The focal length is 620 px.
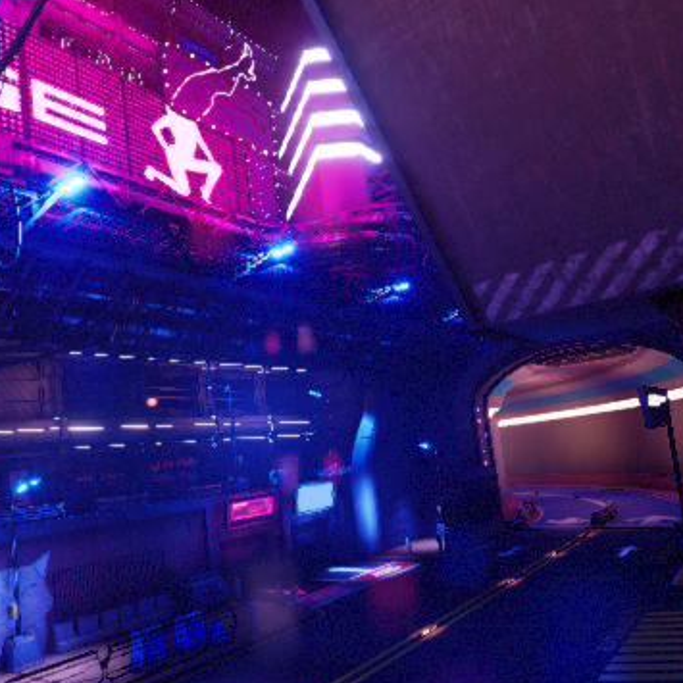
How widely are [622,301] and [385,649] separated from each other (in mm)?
14135

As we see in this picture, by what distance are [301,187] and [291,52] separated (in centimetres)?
1026

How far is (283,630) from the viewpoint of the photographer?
21.1 m

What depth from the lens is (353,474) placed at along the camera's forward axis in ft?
118

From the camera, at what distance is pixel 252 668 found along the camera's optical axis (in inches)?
687

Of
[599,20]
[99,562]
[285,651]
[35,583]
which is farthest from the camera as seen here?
[99,562]

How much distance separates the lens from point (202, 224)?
35729 millimetres

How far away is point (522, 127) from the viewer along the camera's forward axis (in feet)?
23.7

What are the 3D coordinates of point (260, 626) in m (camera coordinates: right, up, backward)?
(-3.00, -10.41, -21.42)

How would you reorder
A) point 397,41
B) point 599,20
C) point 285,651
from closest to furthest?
point 599,20 < point 397,41 < point 285,651

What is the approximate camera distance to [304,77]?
47648 millimetres

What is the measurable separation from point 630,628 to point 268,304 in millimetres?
16685

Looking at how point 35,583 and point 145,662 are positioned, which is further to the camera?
point 35,583

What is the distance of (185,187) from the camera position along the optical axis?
1459 inches

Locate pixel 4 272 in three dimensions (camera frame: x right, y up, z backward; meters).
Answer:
(-9.16, 1.83, -16.26)

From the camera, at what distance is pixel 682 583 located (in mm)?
22984

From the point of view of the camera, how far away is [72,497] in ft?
94.4

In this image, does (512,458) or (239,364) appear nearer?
(239,364)

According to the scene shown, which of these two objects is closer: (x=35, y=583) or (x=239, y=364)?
(x=35, y=583)

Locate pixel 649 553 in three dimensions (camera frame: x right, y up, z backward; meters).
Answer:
(14.27, -10.01, -29.13)

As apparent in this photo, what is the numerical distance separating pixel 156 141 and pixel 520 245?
106 ft

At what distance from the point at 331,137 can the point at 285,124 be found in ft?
13.8

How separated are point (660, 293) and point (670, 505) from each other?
44.1 m
